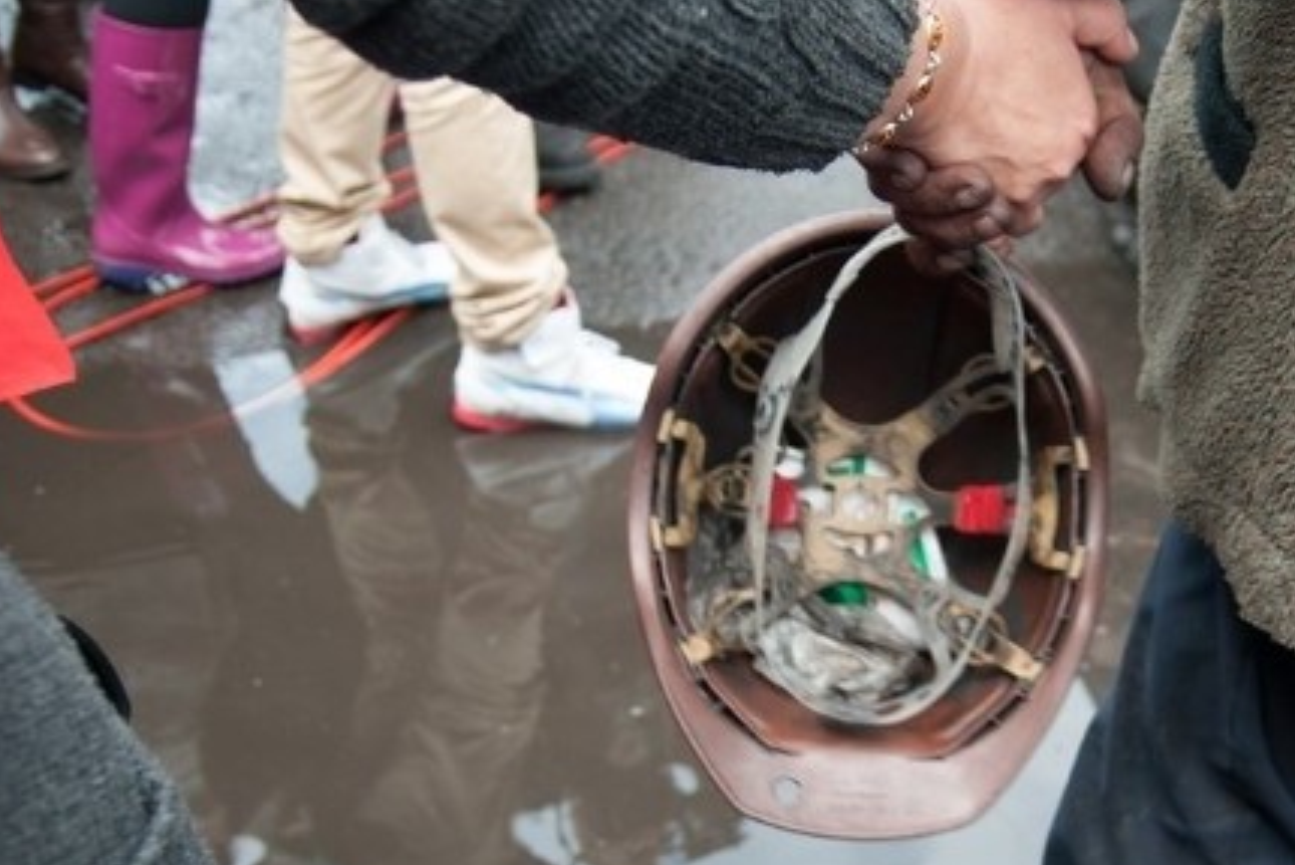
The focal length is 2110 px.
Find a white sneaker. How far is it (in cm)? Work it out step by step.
Location: (549, 381)
Edges: (453, 387), (655, 372)
Size in the image = sqrt((655 - 453)**2 + (387 - 372)**2) = 203 px
Physical size ~ 21.4 cm
Distance from the camera = focal length * physical size / size in the image = 2110 * 21.4 / 203 = 222.4 cm
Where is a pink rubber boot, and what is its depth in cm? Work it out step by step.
Location: (155, 167)
Edges: (115, 19), (185, 278)
Size in the image = sqrt((185 - 115)**2 + (278 - 19)**2) = 268 px
Physical size ~ 30.1 cm
Distance from the camera = focal length * physical size / size in the image = 2110 * 30.1 / 268 = 237.0 cm
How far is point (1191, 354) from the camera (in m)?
1.224
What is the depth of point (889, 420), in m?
1.436
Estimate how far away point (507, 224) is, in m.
2.180
